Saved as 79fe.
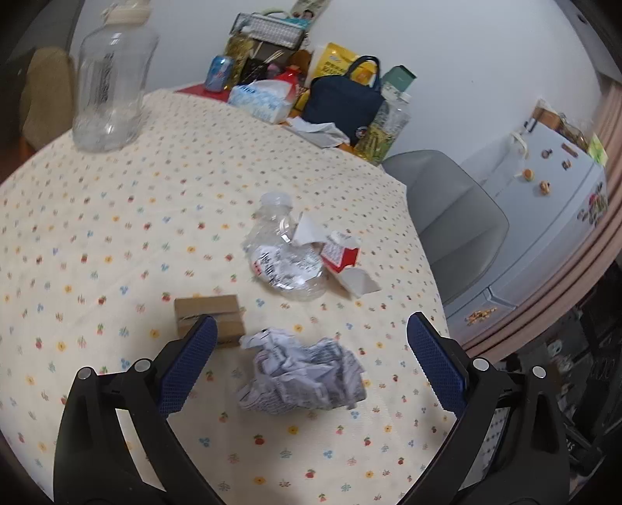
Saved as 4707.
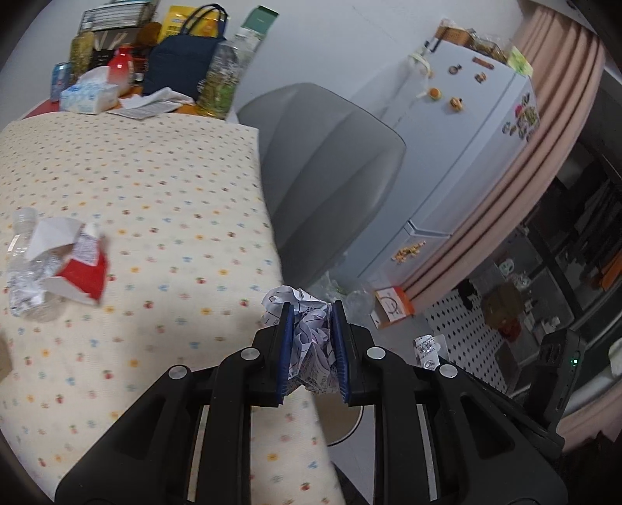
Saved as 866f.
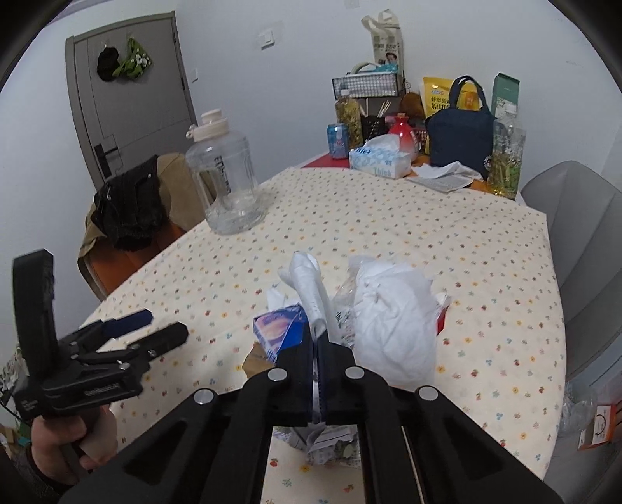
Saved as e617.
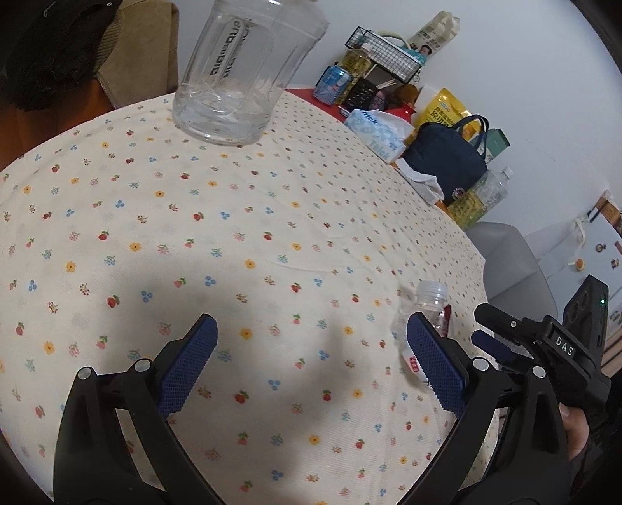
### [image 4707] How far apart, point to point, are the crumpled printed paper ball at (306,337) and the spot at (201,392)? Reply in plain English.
Between the crumpled printed paper ball at (306,337) and the spot at (201,392), the distance is 6.3cm.

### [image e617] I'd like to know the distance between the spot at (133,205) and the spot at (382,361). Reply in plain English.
The spot at (382,361) lies at a distance from the spot at (133,205) of about 22.4cm.

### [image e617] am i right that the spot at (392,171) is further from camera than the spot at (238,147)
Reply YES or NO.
YES

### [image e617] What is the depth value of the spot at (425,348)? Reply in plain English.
The range from the camera to the spot at (425,348) is 8.8cm.

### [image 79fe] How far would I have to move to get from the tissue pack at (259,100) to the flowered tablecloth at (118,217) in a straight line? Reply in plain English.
The tissue pack at (259,100) and the flowered tablecloth at (118,217) are 42.7cm apart.

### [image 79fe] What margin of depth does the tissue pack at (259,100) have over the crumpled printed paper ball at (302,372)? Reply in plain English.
The extra depth of the tissue pack at (259,100) over the crumpled printed paper ball at (302,372) is 34.0cm.

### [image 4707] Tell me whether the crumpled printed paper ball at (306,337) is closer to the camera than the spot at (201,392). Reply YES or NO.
NO

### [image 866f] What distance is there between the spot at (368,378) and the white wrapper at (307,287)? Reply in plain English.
The distance of the spot at (368,378) from the white wrapper at (307,287) is about 6.5cm.

